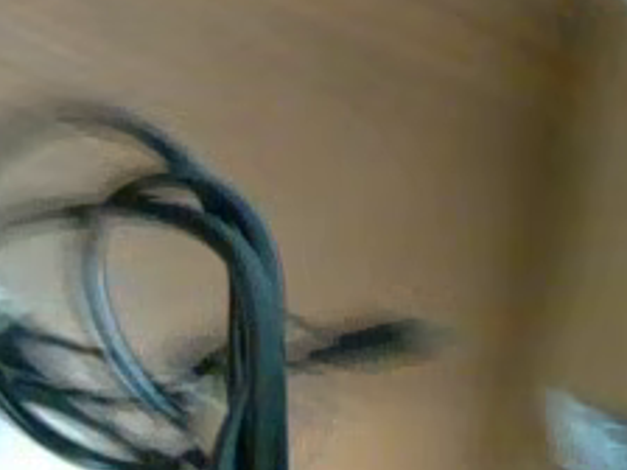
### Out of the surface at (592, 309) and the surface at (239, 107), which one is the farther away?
The more distant is the surface at (592, 309).

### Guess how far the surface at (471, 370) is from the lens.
Depth: 901 mm.

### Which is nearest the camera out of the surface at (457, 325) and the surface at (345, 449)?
The surface at (345, 449) sits closer.

